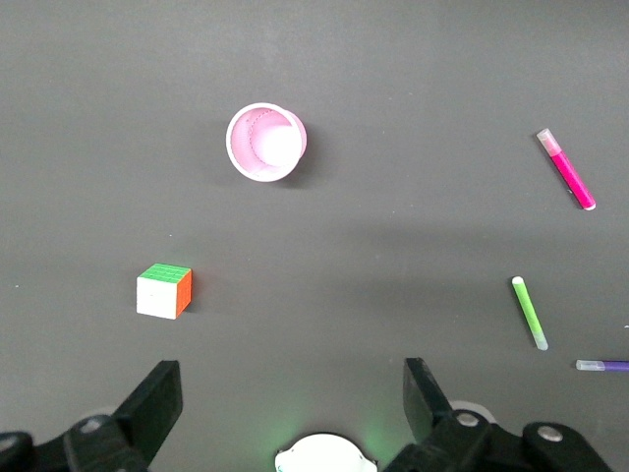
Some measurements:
- How far away does the surface at column 463, row 115 sit from the point where this was shot, in millimeters?
- 508 mm, roughly.
- Compare the surface at column 341, row 186 with the surface at column 413, row 395: which one is closer to the camera?
- That would be the surface at column 413, row 395.
- I'd like to know the distance between the surface at column 341, row 186 and the surface at column 463, row 115. [millimeters]
- It's about 189 mm.
- Has the surface at column 197, row 43 got more than 700 mm of space between it and the camera?
- No
- Distance from camera to the surface at column 21, row 256: does it exceed 300 mm?
- Yes
- 200 mm: is the surface at column 16, row 210 farther than that from the camera?
- Yes
- Say the depth of the surface at column 600, row 386. [millimeters]
- It's 617 mm away.
